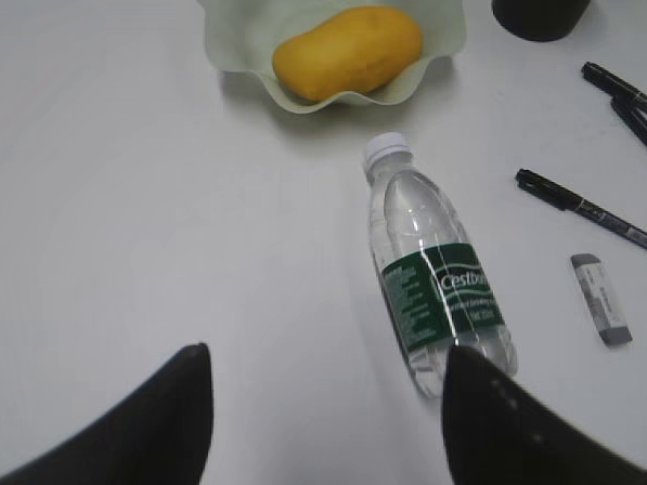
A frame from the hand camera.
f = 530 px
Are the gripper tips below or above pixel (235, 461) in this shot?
above
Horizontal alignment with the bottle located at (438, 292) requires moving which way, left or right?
right
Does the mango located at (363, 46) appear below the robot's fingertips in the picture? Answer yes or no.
no
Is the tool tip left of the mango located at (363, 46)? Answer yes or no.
yes
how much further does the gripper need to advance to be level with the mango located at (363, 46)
about 31.8 centimeters
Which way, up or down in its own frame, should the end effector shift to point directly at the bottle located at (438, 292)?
down
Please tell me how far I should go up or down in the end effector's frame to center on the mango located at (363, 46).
up: 6.5 centimeters
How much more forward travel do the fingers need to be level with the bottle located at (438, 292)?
about 17.5 centimeters
